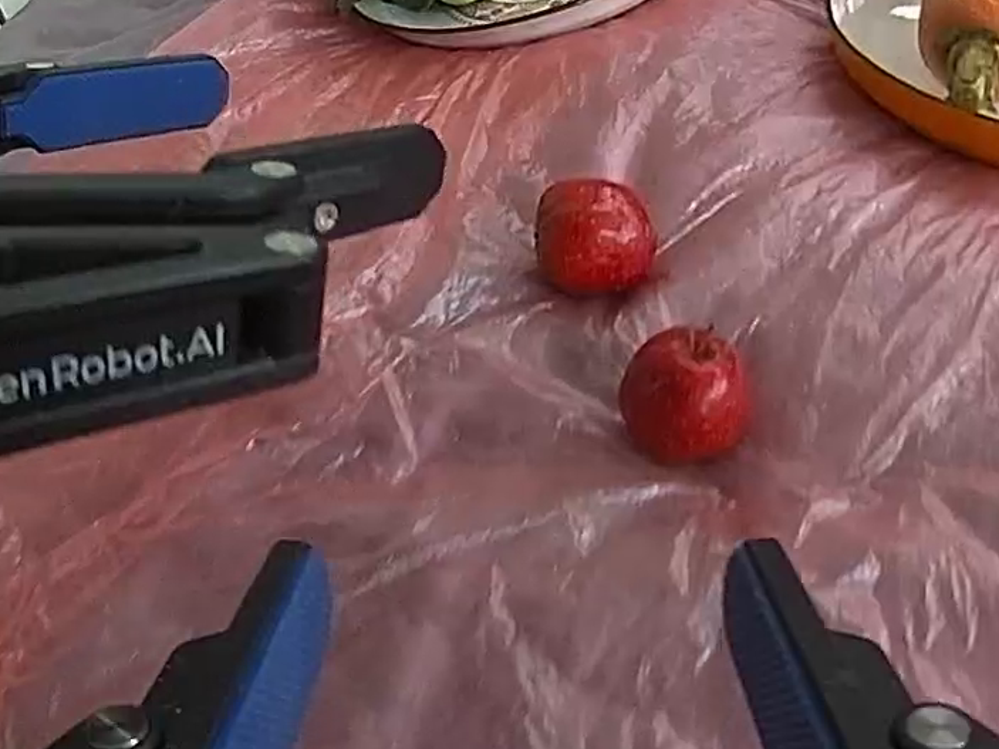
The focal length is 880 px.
Prompt: Is the smaller apple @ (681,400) narrow enough to fit in the gripper, which opens to 1 centimetre?
Response: No.

Prompt: If we moved the smaller apple instead of the camera, which way sideways would it need to go to be horizontally centred in the photo?
Response: Left.

